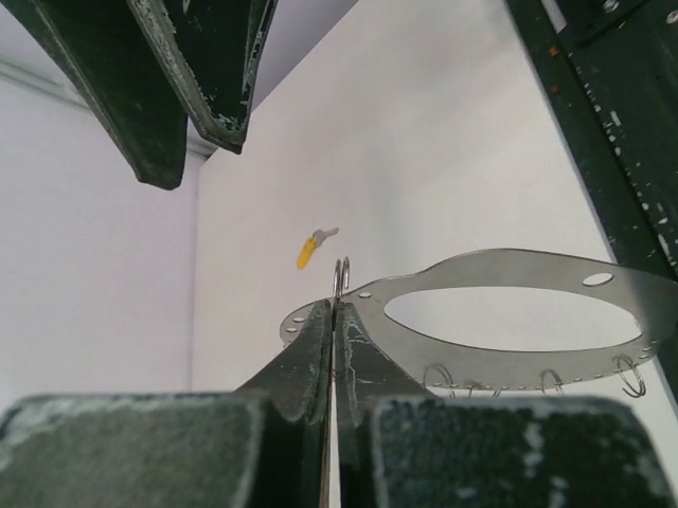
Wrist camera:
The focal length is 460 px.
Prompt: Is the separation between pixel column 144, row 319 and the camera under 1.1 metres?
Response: yes

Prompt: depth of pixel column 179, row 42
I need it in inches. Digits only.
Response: 4.6

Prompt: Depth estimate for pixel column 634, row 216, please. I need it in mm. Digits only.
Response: 356

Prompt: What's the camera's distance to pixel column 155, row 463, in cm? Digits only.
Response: 3.1

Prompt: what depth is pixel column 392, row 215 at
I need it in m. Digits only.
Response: 0.543

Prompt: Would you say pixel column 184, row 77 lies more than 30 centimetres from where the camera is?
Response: no

